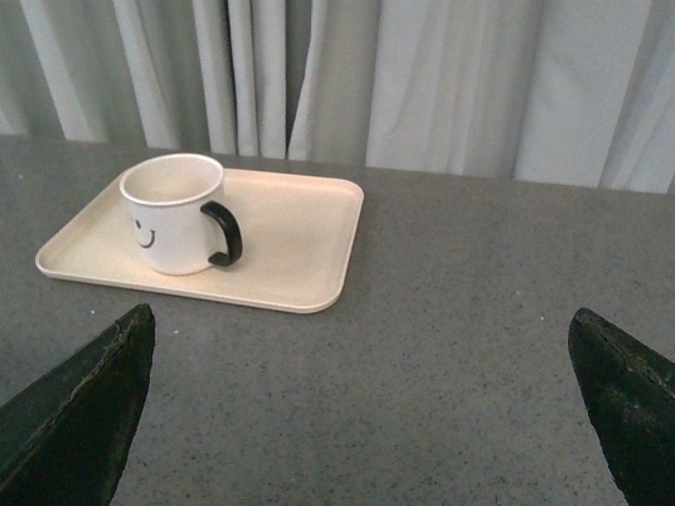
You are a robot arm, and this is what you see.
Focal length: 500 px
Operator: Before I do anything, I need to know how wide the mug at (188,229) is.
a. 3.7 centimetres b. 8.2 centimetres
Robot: b.
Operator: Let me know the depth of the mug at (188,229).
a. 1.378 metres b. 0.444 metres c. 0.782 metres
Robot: b.
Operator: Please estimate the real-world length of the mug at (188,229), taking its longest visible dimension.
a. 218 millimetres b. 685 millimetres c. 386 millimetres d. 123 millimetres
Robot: d.
